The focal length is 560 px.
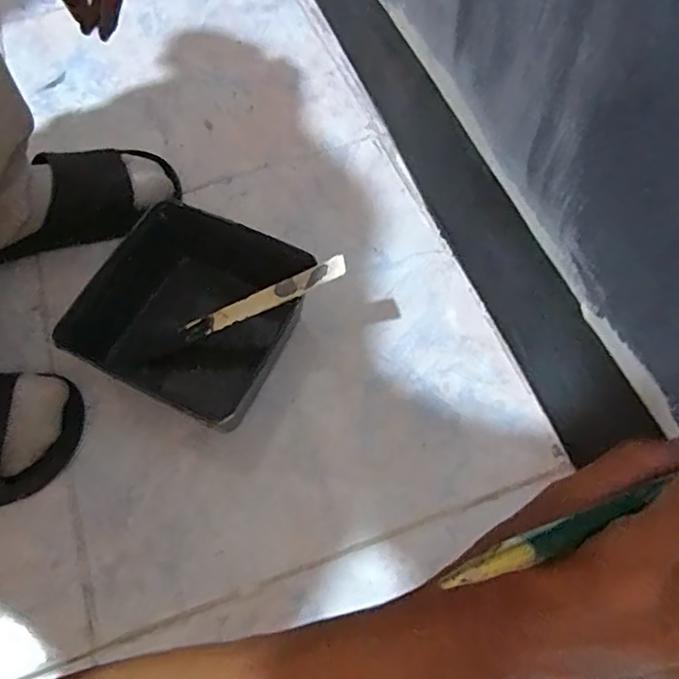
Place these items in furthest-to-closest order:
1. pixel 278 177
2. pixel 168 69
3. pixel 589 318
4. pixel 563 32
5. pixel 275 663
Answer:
1. pixel 168 69
2. pixel 278 177
3. pixel 589 318
4. pixel 563 32
5. pixel 275 663

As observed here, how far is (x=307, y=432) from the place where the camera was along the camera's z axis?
468 millimetres

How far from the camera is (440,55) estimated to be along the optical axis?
478 millimetres

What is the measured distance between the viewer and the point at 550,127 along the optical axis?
37.3 cm

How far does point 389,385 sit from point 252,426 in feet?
0.407

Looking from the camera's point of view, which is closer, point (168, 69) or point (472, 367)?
point (472, 367)

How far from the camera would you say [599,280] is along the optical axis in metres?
0.380

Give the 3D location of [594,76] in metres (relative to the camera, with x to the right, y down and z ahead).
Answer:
(0.144, -0.151, 0.329)

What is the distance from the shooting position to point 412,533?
17.25 inches

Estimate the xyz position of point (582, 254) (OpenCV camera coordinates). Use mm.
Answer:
(160, -57, 387)

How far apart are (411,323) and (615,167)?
222 mm

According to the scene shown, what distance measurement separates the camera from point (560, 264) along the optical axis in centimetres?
41.2

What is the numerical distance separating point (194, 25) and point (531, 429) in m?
0.636

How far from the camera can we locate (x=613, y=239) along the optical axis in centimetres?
36.3

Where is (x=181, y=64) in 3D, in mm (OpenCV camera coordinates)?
(-197, -342, 667)

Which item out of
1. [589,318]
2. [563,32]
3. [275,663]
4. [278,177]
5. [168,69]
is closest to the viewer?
[275,663]

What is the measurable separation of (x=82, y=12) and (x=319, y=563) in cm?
48.4

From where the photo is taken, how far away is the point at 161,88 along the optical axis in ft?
2.088

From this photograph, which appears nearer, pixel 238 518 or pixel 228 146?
pixel 238 518

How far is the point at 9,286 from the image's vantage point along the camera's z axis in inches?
20.53

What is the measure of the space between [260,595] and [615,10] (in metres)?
0.424

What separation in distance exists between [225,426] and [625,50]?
37.2 centimetres

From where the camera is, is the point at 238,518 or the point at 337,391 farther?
the point at 337,391
